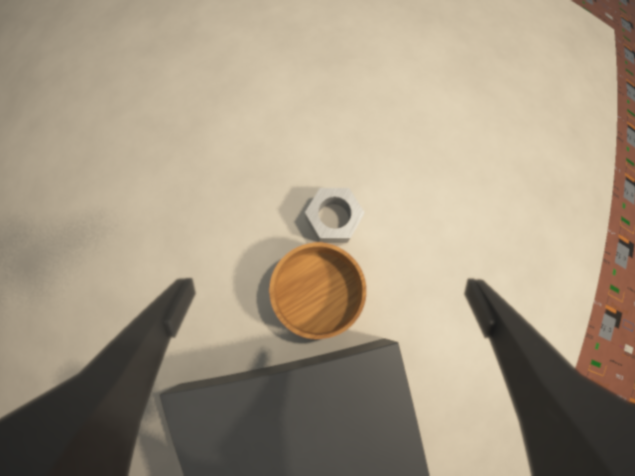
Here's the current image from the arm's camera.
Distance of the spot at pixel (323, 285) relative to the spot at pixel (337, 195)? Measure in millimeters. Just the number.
68
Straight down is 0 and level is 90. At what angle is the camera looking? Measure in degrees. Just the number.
12
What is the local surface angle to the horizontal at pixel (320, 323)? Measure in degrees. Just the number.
0
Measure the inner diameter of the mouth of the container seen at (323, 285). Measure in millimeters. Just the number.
62
